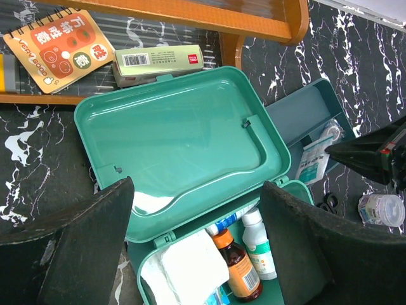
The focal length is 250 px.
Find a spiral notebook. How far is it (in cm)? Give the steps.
Pixel: (53, 45)
Opposite edges: (25, 67), (97, 25)
Size in pixels = sqrt((97 - 25)**2 + (67 - 25)**2) = 83 px
Physical size ~ 10.6 cm
Distance = focal length * physical size / size in pixels = 250 * 10.6 / 83 = 31.9 cm
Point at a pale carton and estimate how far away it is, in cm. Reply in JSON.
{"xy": [159, 61], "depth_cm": 31.4}
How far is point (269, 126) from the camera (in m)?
0.32
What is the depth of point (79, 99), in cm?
30.2
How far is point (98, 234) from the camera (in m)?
0.10
